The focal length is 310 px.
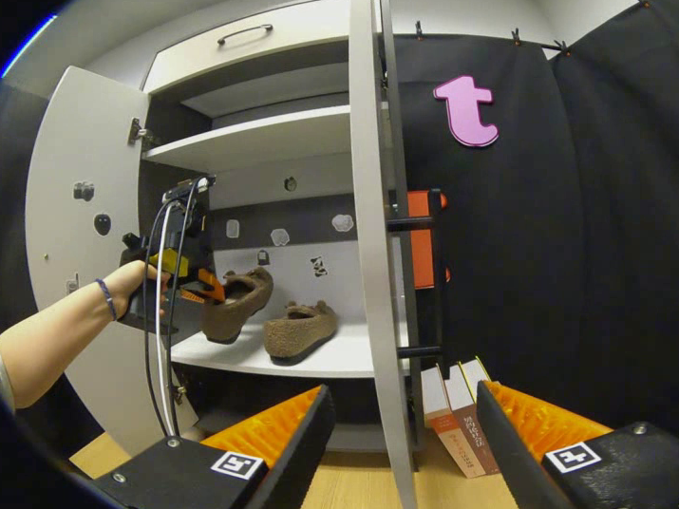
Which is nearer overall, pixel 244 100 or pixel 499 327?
pixel 244 100

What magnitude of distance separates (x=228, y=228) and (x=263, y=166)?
0.212 meters

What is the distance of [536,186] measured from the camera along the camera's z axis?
0.788 metres

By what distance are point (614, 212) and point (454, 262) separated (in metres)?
0.581

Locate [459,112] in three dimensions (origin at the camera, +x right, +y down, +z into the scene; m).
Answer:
(0.362, -0.517, 0.813)

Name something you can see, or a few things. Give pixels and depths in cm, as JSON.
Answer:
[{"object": "drawer", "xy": [245, 47], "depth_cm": 44.1}]

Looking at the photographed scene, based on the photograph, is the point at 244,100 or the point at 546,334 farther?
the point at 546,334

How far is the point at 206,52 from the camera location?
457mm

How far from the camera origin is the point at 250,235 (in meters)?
0.795

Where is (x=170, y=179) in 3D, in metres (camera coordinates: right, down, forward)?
(-0.419, -0.196, 0.634)

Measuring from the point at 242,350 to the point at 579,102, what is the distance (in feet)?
4.358

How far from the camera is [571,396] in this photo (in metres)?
0.791

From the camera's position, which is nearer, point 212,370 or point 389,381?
point 389,381

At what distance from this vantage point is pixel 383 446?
47.3cm

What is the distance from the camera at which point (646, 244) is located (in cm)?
54.7

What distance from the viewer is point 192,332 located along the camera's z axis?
0.682 metres

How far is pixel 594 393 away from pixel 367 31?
4.227 feet

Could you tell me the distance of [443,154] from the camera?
840 mm
